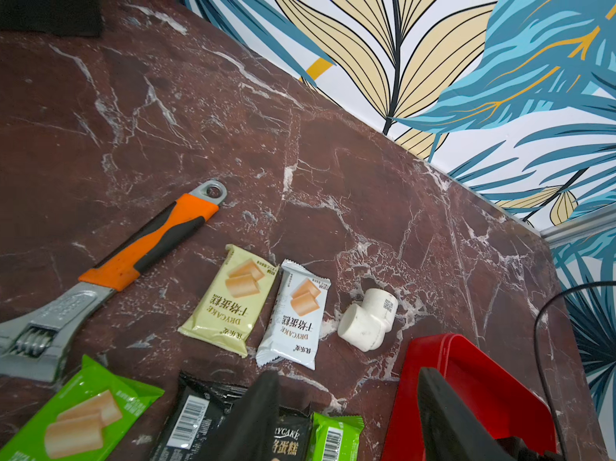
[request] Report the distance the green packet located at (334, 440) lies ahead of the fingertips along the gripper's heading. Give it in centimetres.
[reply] About 5.9 cm
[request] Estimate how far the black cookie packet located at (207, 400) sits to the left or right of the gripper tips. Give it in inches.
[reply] Left: 4.0 in
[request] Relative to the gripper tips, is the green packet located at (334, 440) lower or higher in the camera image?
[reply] Lower
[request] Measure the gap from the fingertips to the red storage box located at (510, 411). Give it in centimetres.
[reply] About 37.8 cm
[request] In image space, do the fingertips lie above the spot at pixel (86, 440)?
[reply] Yes
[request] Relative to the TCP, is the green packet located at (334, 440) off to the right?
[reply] No
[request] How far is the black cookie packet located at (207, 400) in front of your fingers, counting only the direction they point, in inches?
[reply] About 2.1 in
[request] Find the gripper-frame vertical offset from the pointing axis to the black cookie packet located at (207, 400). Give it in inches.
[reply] Down: 3.8 in
